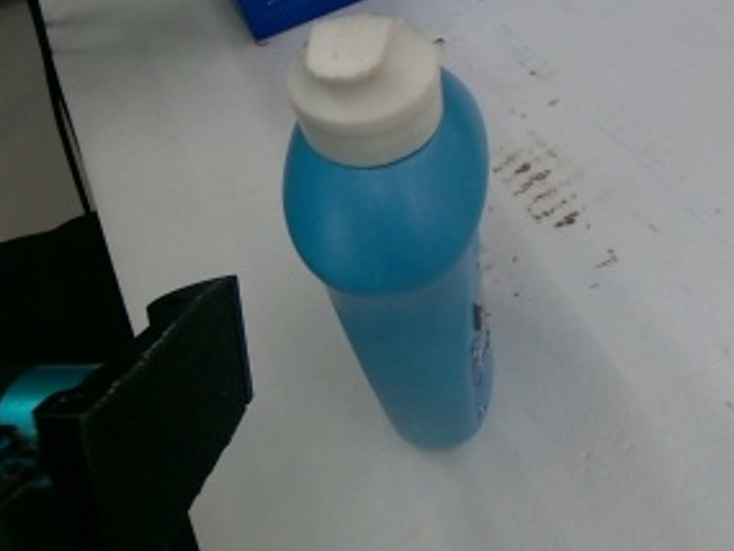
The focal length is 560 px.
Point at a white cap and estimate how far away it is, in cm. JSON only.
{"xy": [364, 91], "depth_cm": 10.6}
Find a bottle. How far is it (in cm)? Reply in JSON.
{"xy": [387, 148], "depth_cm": 11.6}
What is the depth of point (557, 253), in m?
0.310
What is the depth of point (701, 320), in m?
0.282
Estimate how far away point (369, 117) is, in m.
0.109
